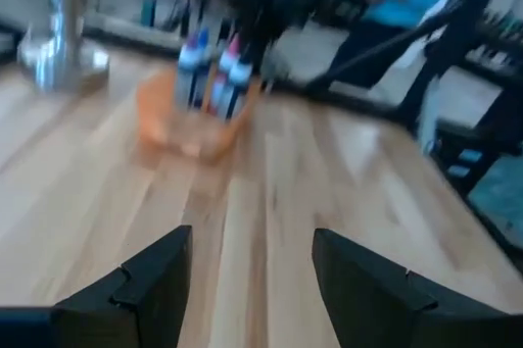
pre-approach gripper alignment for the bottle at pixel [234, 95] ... Left by 5 millimeters / up by 23 millimeters.
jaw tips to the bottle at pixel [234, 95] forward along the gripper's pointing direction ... 317 millimeters.
